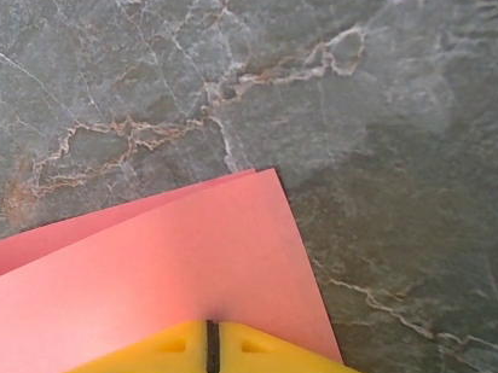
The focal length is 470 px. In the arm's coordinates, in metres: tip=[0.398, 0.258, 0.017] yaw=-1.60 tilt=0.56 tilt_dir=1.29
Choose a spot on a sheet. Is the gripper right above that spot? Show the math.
Sheet: at (140, 266)
Where the gripper would land: (219, 342)
Gap right in the image ≈ -0.013 m
Gap up in the image ≈ 0.018 m
Image right, in the arm's axes = (cos(yaw), sin(yaw)) = (cos(-1.60), sin(-1.60)) = (-0.029, -1.000)
Image up, in the arm's axes = (-sin(yaw), cos(yaw)) = (1.000, -0.029)
Move = gap right * image right + gap up * image up = -0.013 * (-0.029, -1.000) + 0.018 * (1.000, -0.029) = (0.018, 0.012) m
Goal = tip + move = (0.398, 0.258) + (0.018, 0.012) = (0.416, 0.270) m
Distance to move = sqrt(0.018^2 + 0.012^2) = 0.022 m
Lined up (within 0.02 m)? 0.022 >= 0.02, so no
